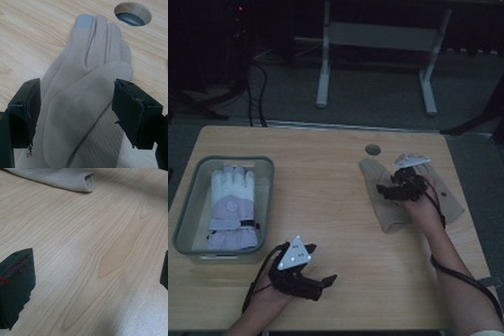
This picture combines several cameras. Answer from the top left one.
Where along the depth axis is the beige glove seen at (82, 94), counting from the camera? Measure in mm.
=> I'd say 115 millimetres.
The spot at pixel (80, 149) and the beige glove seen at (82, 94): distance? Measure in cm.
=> About 3.8 centimetres, straight-line.
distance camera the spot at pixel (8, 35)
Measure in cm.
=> Roughly 17.3 centimetres from the viewpoint.
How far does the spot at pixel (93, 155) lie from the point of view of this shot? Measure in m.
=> Its depth is about 0.103 metres.
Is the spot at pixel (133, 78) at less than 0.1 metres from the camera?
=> no
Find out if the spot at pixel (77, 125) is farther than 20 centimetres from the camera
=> no
